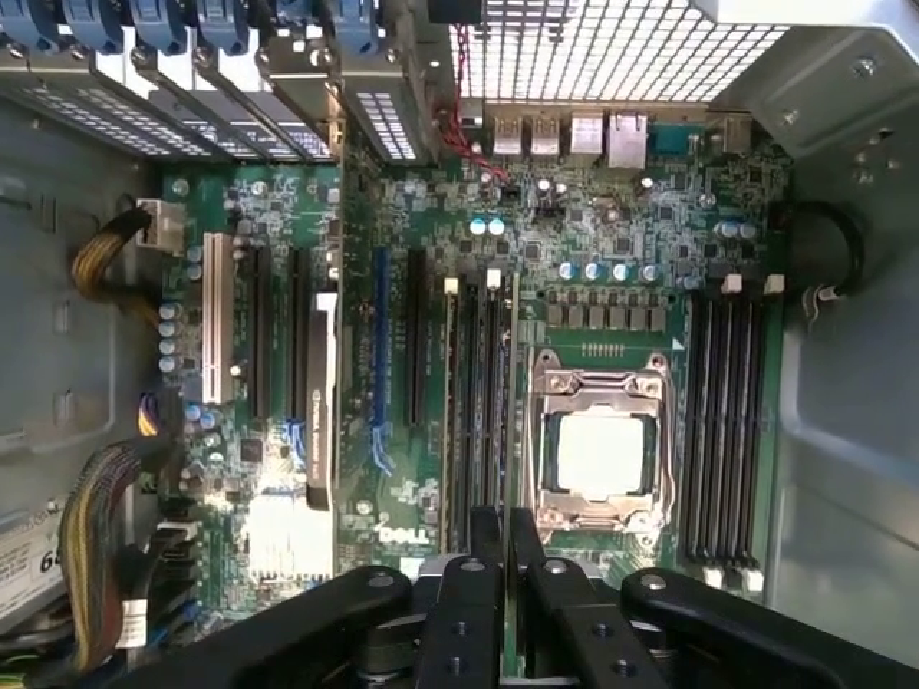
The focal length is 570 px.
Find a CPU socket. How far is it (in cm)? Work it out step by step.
Pixel: (598, 424)
Endpoints: (600, 371), (600, 528)
Apparent span = 528 − 371 = 157 px
True span ≈ 8.2 cm
Distance from the camera = focal length × true span ÷ apparent span = 570 × 8.2 ÷ 157 = 29.8 cm
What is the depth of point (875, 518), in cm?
21.7
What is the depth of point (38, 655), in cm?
24.3
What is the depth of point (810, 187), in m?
0.264
